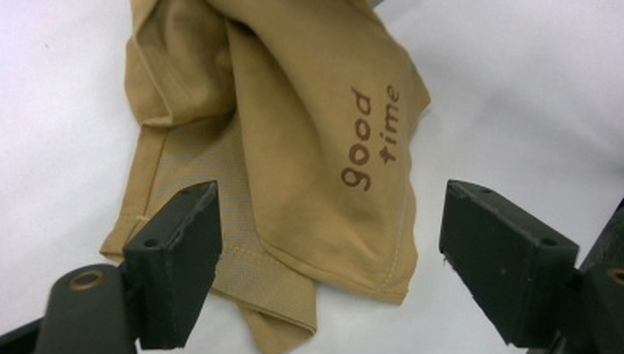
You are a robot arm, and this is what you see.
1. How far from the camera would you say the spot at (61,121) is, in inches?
The camera is 6.7in from the spot at (61,121).
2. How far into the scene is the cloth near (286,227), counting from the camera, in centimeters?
I'd say 16.0cm.
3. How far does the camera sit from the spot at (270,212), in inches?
Maybe 6.3in.
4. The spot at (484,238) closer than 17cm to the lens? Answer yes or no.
Yes
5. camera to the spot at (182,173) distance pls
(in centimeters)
Its depth is about 16.9cm.
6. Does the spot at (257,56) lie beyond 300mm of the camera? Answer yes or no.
No
